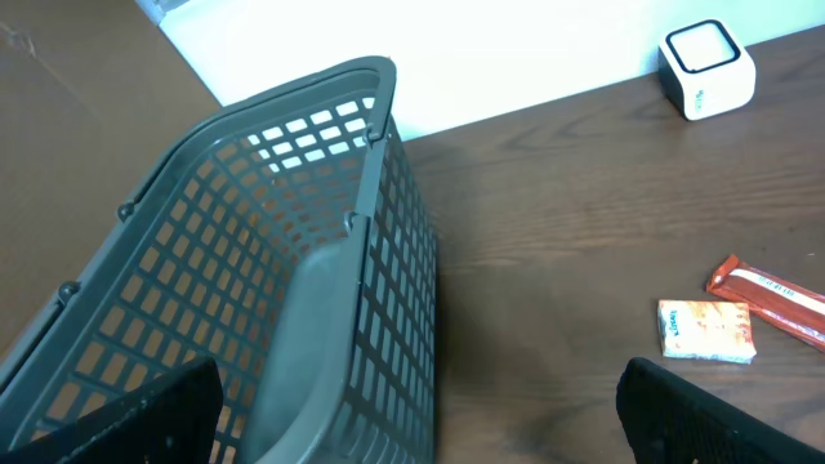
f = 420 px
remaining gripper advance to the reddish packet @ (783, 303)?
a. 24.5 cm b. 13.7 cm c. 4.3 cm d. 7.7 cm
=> a
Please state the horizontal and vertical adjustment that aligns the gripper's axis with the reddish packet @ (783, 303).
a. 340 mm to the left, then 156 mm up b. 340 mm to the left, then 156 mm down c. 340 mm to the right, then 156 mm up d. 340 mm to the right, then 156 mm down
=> d
